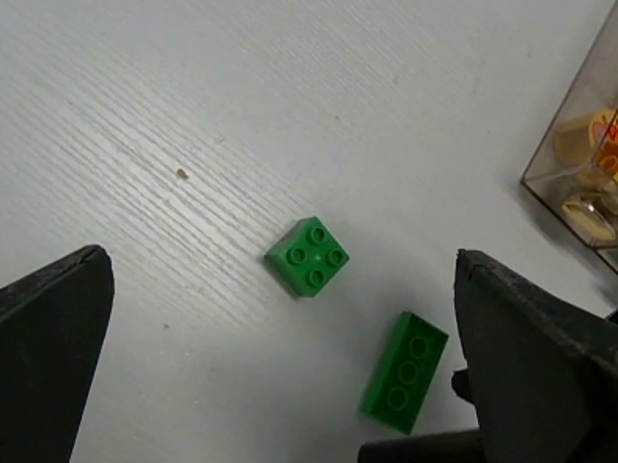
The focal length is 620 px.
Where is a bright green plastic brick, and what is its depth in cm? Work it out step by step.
Pixel: (400, 385)
Edges: (384, 423), (427, 323)
Size in the image = √((427 - 384)² + (423 - 323)²) = 109 px
True size ≈ 6.3 cm
Depth = focal length × true size / size in the image = 620 × 6.3 / 109 = 35.8 cm
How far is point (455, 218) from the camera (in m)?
0.402
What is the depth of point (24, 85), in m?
0.304
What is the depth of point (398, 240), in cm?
38.1
